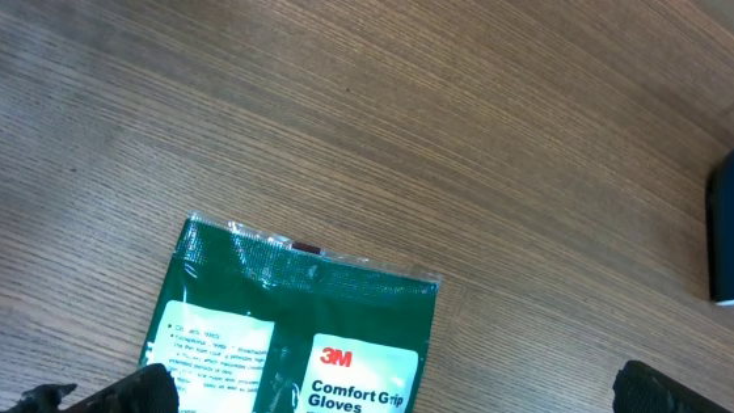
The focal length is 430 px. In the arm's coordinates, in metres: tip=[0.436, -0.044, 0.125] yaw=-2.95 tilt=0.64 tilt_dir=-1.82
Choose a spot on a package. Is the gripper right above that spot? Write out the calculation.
Package: at (287, 336)
Going straight down, the gripper lands at: (320, 330)
Offset right in the image ≈ -0.016 m
Offset up in the image ≈ -0.002 m
Image right, in the arm's axes = (cos(yaw), sin(yaw)) = (cos(-2.95), sin(-2.95)) = (-0.982, -0.190)
Image up, in the arm's axes = (-sin(yaw), cos(yaw)) = (0.190, -0.982)
Move = offset right × image right + offset up × image up = -0.016 × (-0.982, -0.190) + (-0.002) × (0.190, -0.982) = (0.015, 0.005) m
Goal = tip + move = (0.436, -0.044) + (0.015, 0.005) = (0.451, -0.039) m
Length of the move = √(0.015² + 0.005²) = 0.016 m
Lined up (within 0.02 m)? 0.016 < 0.02, so yes
